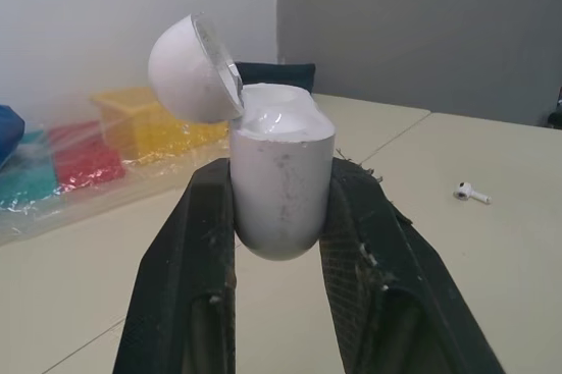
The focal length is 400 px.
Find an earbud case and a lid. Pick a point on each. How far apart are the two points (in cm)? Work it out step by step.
Earbud case: at (281, 180), depth ~ 7.4 cm
Lid: at (190, 82), depth ~ 7.1 cm
Gap in the image plane ~ 2.4 cm
Depth gap = 7.4 - 7.1 = 0.3 cm
Distance = sqrt(gap in the image plane**2 + depth gap**2) = sqrt(2.4**2 + 0.3**2) = 2.4 cm
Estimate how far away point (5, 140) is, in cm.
42.1
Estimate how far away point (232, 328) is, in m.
0.06
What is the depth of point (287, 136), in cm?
7.3
